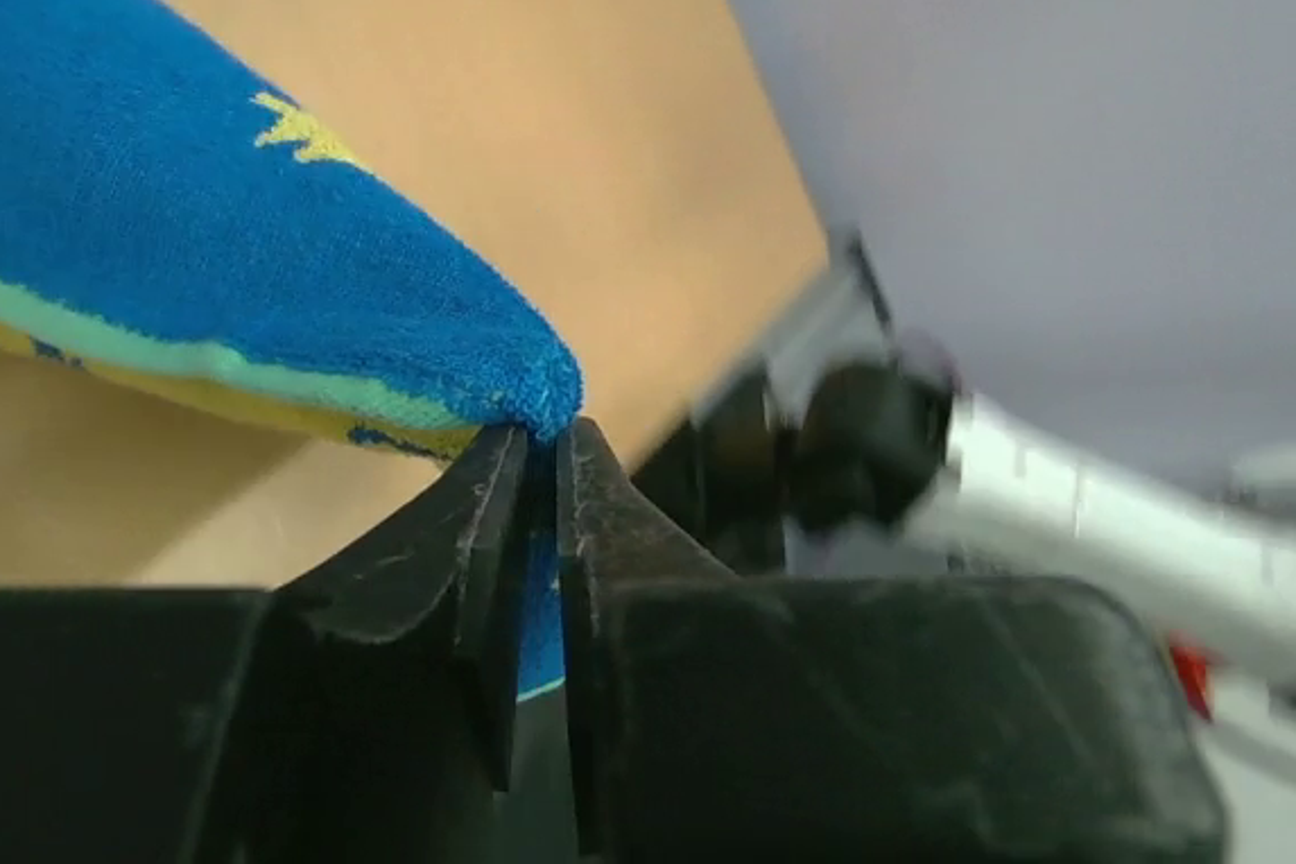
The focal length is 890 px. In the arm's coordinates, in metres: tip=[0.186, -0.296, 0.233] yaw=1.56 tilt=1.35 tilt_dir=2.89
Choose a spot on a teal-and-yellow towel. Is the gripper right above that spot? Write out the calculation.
Teal-and-yellow towel: at (107, 197)
Going straight down, the gripper lands at: (86, 546)
Offset right in the picture: about -0.055 m (measured in the arm's xy plane; from this camera angle, the point appears right of the landing spot)
Offset up in the picture: about 0.049 m
Picture right, in the arm's axes = (cos(yaw), sin(yaw)) = (cos(1.56), sin(1.56)) = (0.011, 1.000)
Picture up, in the arm's axes = (-sin(yaw), cos(yaw)) = (-1.000, 0.011)
Move = offset right * picture right + offset up * picture up = -0.055 * (0.011, 1.000) + 0.049 * (-1.000, 0.011) = (-0.050, -0.054) m
New position = tip + move = (0.186, -0.296) + (-0.050, -0.054) = (0.136, -0.350) m
Length of the move = sqrt((-0.050)^2 + (-0.054)^2) = 0.074 m
Lined up (within 0.02 m)? 0.074 >= 0.02, so no
